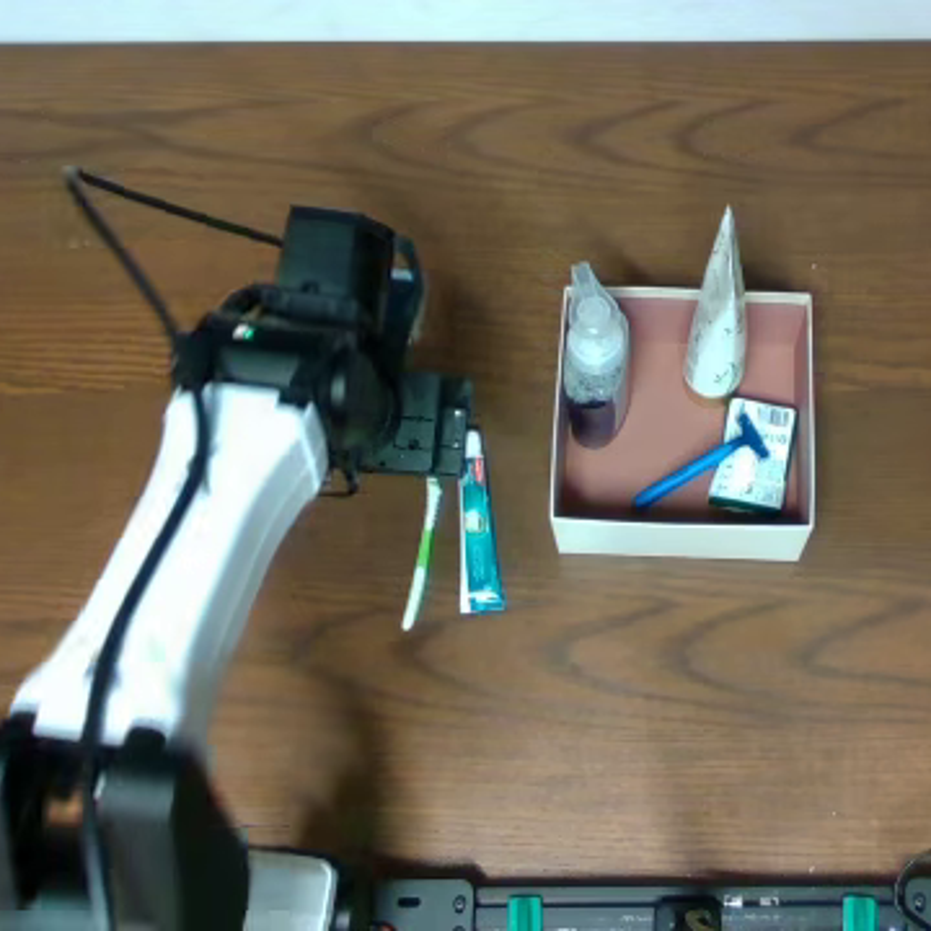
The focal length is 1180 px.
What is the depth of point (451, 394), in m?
0.762
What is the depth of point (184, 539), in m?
0.482
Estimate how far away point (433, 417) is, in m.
0.734
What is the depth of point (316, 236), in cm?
61.8
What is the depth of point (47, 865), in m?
0.450
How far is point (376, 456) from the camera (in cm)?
73.4
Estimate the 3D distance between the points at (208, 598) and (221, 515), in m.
0.039
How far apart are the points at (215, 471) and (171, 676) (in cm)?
9.9
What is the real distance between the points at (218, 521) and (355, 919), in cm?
34.2
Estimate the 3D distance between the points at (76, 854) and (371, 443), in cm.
29.9
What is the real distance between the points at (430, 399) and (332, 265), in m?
0.138
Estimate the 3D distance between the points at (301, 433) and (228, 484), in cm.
4.3
